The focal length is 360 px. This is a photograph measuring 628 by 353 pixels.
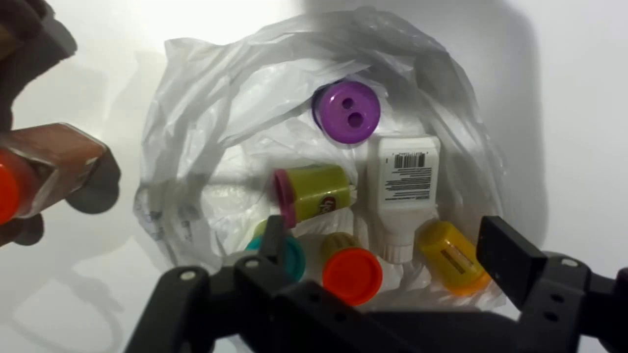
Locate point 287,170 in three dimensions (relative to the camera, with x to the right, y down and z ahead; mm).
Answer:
(-23, -6, 296)

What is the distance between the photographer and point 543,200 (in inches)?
14.74

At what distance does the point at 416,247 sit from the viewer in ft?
1.148

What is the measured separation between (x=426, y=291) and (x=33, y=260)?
14.26 inches

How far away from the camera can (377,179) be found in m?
0.302

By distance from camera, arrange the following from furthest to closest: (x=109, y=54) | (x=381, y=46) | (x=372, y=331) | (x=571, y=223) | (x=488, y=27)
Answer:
(x=571, y=223) → (x=488, y=27) → (x=109, y=54) → (x=381, y=46) → (x=372, y=331)

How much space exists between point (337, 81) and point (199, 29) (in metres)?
0.119

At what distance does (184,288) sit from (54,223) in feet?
0.917

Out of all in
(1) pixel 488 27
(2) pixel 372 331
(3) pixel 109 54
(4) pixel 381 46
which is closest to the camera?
(2) pixel 372 331

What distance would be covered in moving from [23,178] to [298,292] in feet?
0.638

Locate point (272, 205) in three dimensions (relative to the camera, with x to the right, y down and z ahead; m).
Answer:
(-0.039, 0.025, 0.326)

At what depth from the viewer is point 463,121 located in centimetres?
27.2

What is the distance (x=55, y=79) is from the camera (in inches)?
11.08

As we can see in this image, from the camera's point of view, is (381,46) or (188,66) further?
(381,46)

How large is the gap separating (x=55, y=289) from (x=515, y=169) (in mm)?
449

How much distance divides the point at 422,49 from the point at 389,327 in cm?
20.7

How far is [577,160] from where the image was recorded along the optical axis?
36.7 centimetres

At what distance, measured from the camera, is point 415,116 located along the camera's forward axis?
12.24 inches

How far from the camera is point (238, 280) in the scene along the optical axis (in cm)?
11.0

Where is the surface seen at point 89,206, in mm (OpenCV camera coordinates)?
(-194, 24, 309)

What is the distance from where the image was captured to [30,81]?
0.279m

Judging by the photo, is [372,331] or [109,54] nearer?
[372,331]

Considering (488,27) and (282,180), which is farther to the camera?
(488,27)
